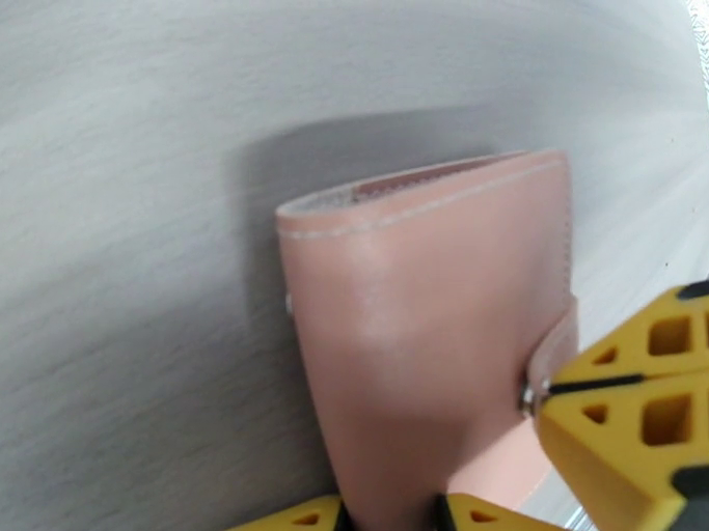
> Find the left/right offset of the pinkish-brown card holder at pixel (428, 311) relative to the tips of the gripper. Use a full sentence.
Taken left-right from the claw, the pinkish-brown card holder at pixel (428, 311) is located 0.6 centimeters to the right.
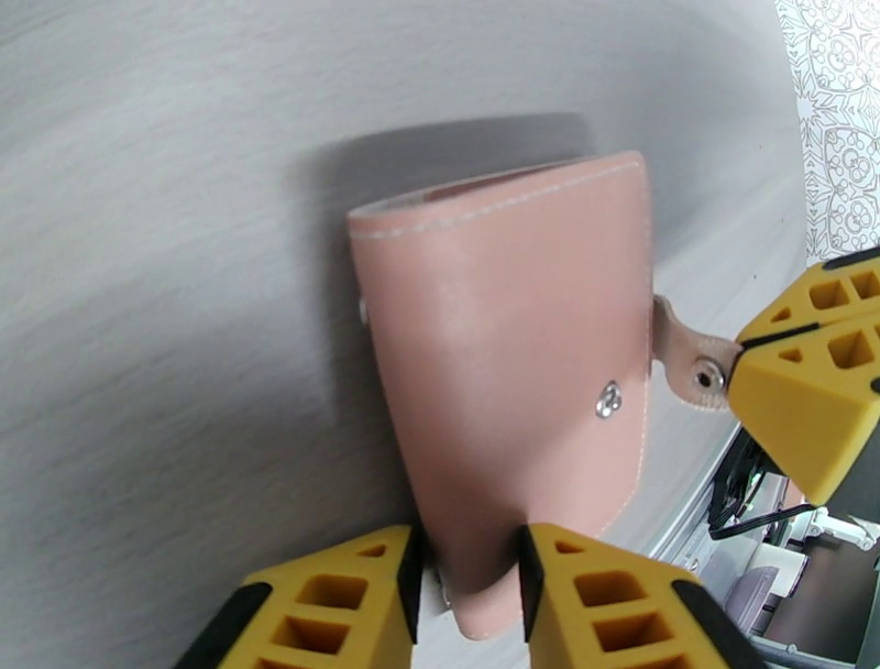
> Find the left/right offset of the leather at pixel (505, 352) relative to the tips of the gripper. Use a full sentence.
Taken left-right from the claw, the leather at pixel (505, 352) is located 0.6 centimeters to the right.
